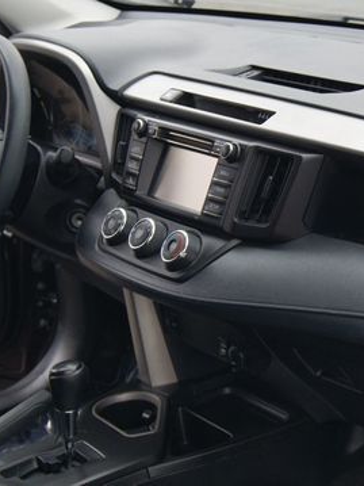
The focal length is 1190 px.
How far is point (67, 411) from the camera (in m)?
1.591
